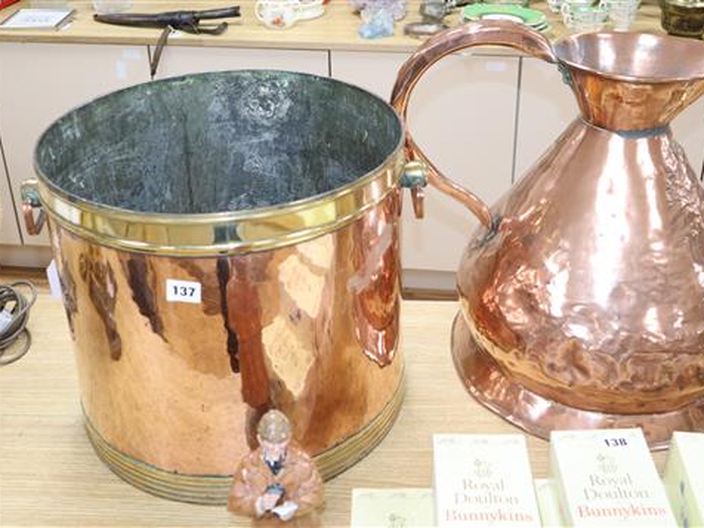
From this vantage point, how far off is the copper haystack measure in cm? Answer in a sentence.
From the lens, the copper haystack measure is about 136 cm away.
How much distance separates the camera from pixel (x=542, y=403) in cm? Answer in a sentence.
From the viewpoint of this photo, pixel (x=542, y=403) is 146 cm away.
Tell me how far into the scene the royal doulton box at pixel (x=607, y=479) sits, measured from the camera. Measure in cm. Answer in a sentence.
Seen from the camera, the royal doulton box at pixel (x=607, y=479) lies at a depth of 126 cm.
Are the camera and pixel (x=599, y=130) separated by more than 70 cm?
yes
